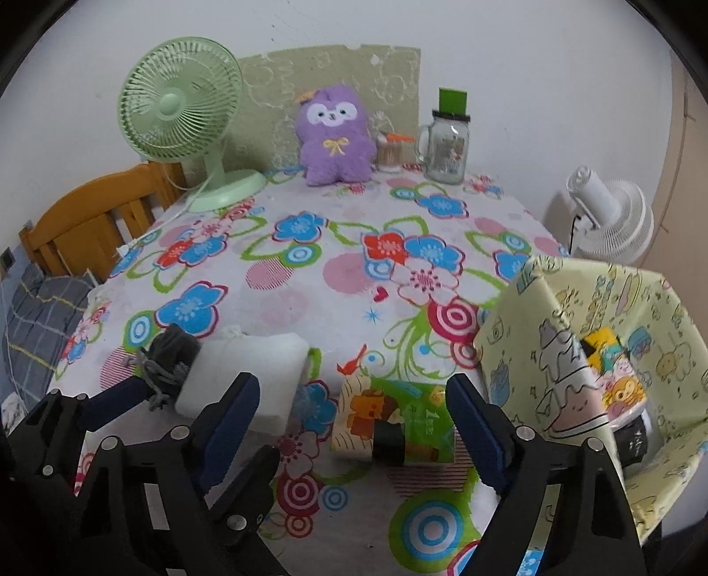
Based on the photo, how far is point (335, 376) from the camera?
0.196m

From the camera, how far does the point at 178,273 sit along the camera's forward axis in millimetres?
297

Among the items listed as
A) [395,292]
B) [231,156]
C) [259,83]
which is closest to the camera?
[395,292]

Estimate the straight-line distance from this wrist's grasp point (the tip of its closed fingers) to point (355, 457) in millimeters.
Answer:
50

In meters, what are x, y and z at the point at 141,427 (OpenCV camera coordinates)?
(-0.173, 0.102, 0.158)

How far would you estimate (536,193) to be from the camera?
0.604 metres

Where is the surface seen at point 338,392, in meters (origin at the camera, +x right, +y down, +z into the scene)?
(-0.010, 0.063, 0.187)

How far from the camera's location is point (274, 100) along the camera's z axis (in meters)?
0.444

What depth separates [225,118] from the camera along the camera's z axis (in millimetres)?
312

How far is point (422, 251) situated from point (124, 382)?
309mm

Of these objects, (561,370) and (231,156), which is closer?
(561,370)

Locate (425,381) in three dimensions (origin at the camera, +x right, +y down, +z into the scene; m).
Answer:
(0.055, 0.057, 0.190)

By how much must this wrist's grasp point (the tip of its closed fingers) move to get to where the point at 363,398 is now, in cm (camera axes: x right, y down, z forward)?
(0.6, 2.0, 2.6)

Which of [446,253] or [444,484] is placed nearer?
[444,484]

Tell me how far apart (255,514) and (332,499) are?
0.073 metres

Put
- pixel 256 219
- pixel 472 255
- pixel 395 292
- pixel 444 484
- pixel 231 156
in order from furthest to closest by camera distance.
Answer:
1. pixel 231 156
2. pixel 256 219
3. pixel 472 255
4. pixel 395 292
5. pixel 444 484

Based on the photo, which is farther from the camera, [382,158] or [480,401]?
[382,158]

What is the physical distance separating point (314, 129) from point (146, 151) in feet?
0.985

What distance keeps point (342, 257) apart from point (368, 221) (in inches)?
3.61

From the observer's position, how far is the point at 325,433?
0.165 m

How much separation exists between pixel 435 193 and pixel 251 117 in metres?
0.425

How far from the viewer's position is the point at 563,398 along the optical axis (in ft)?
0.281

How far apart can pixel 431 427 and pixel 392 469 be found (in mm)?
39

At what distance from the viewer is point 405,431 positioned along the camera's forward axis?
0.140m

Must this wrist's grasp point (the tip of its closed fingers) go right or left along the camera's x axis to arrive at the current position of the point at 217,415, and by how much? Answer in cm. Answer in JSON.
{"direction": "left", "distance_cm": 4.7}

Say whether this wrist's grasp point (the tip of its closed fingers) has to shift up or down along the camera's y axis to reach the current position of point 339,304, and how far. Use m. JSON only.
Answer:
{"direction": "up", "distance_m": 0.036}

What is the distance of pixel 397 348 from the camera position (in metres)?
0.211
